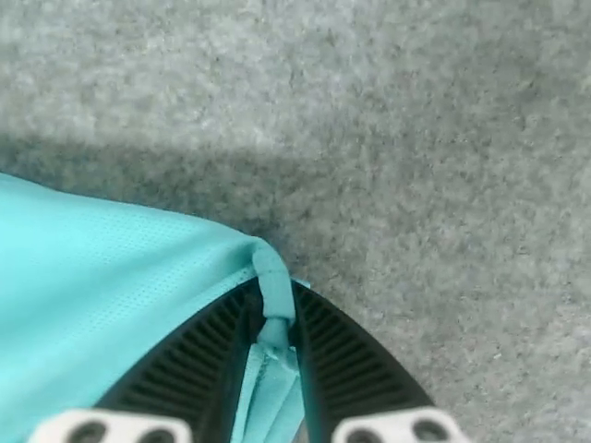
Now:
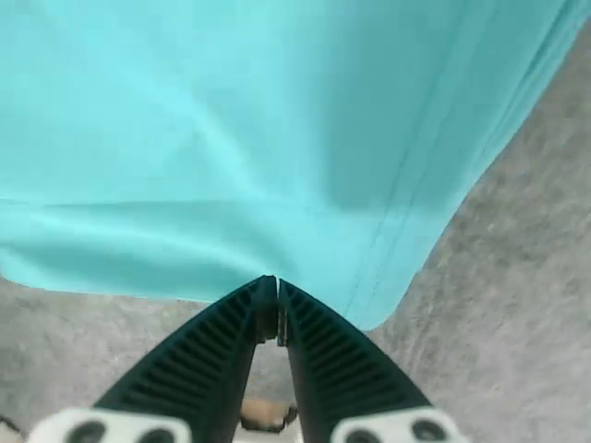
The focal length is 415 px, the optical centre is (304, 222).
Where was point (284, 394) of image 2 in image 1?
out of view
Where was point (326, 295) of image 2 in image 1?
out of view
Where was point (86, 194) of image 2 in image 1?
out of view
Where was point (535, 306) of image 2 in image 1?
out of view
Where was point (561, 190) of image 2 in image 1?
hidden
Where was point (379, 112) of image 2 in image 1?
hidden
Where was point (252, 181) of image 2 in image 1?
hidden
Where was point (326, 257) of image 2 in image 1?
out of view
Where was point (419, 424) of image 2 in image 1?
on the gripper
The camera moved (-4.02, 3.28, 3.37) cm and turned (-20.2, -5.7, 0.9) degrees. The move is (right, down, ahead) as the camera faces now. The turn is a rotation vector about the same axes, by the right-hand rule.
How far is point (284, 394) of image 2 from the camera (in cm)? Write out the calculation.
Match in image 1: out of view, so can't triangulate
Depth ≈ 25.3 cm
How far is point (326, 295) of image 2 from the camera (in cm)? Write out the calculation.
Match in image 1: out of view, so can't triangulate
Depth ≈ 18.9 cm
